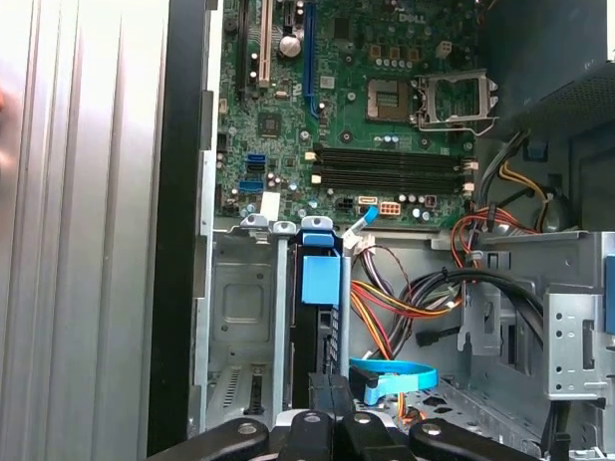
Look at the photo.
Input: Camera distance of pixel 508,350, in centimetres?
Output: 37.1
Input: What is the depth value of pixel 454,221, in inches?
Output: 14.7
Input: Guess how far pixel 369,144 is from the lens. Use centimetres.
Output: 37.2
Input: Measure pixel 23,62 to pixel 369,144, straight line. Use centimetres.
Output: 33.0
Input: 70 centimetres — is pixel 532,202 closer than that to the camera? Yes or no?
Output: yes
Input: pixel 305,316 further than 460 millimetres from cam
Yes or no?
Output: no
